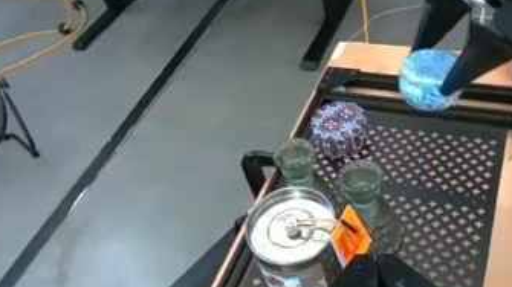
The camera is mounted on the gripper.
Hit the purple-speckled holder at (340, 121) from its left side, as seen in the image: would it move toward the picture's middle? No.
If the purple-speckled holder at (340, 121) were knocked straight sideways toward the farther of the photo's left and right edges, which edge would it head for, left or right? Left.
